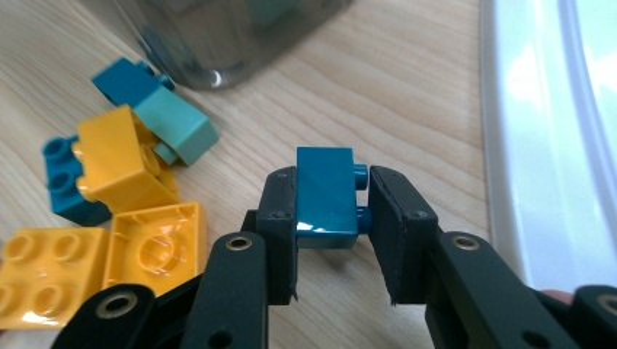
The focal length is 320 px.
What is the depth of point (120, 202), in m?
0.110
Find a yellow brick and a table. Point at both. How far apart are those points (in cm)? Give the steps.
Yellow brick: pixel (120, 156), depth ≈ 10.6 cm
Table: pixel (406, 87), depth ≈ 15.1 cm
Offset across the image ≈ 11.6 cm
Depth offset = 15.1 - 10.6 = 4.5 cm
Total distance = √(offset across the image² + depth offset²) = √(11.6² + 4.5²) = 12.4 cm
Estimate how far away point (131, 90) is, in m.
0.141
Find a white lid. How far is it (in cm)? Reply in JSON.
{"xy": [553, 131], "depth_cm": 12.6}
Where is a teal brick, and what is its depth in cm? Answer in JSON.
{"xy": [328, 198], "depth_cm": 9.0}
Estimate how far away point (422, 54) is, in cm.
16.1
